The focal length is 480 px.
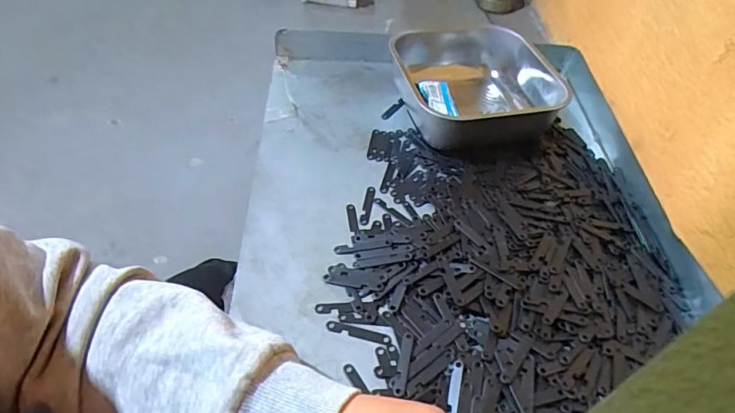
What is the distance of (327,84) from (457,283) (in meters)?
0.32

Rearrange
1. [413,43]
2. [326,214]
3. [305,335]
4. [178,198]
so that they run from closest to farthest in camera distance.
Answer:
[305,335] → [326,214] → [413,43] → [178,198]

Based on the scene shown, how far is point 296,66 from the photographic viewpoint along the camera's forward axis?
2.064 ft

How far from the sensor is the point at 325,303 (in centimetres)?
39.9

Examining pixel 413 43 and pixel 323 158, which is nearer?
pixel 323 158

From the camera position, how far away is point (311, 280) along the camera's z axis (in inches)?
16.29

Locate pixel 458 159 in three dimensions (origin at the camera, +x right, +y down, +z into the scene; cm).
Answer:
(10.0, -5.2, 53.1)

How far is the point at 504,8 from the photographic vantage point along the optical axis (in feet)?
7.67

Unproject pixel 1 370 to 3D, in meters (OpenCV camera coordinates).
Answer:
(-0.210, 0.094, 0.278)

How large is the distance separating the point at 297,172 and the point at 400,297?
18.0 centimetres

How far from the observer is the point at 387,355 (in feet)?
1.23

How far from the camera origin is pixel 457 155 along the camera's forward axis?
0.53m

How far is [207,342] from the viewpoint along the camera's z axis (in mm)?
288

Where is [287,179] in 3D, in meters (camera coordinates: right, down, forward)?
(-0.081, -0.027, 0.493)

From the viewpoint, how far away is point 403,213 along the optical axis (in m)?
0.47

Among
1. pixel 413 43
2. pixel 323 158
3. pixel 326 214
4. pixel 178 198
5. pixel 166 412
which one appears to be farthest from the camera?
pixel 178 198

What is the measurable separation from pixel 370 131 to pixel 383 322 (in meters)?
0.24

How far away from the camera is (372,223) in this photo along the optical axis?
0.46 meters

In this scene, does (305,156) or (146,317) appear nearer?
(146,317)

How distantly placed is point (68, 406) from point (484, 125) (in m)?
0.42

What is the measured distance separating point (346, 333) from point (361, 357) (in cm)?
2.3

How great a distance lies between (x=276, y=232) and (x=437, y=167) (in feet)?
0.62

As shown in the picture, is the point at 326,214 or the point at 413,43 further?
the point at 413,43
